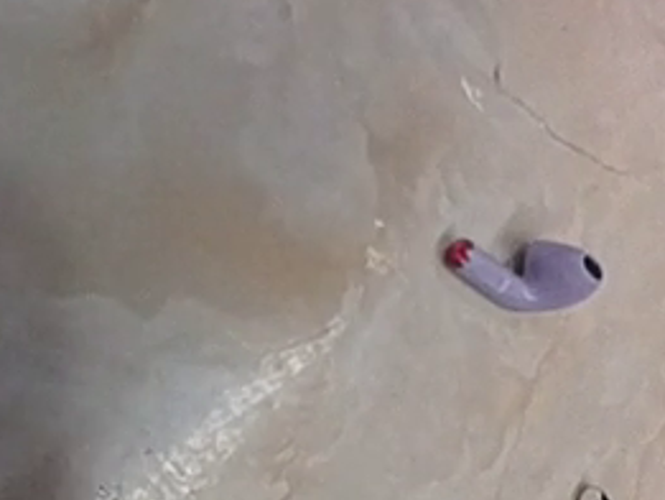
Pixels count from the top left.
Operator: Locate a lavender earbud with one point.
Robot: (x=531, y=276)
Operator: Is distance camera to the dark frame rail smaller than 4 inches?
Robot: I can't answer that: there isn't a dark frame rail in the photo.
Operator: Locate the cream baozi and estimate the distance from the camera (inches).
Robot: I don't see any cream baozi in this image.
